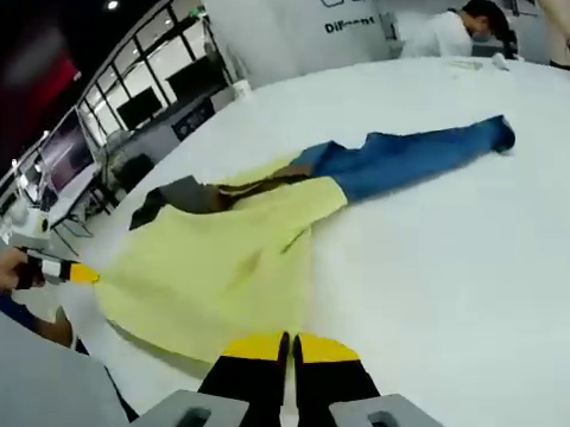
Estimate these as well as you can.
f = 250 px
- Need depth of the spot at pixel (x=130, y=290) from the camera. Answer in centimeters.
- 27.1 cm
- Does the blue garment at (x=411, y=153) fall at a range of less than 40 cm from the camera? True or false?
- True
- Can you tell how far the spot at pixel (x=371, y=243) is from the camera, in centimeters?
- 23.0 cm
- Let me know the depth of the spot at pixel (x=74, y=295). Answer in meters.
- 0.365 m
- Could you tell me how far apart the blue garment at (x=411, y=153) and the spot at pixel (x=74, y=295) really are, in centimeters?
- 65.3 cm
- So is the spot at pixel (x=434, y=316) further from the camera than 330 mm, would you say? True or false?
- False
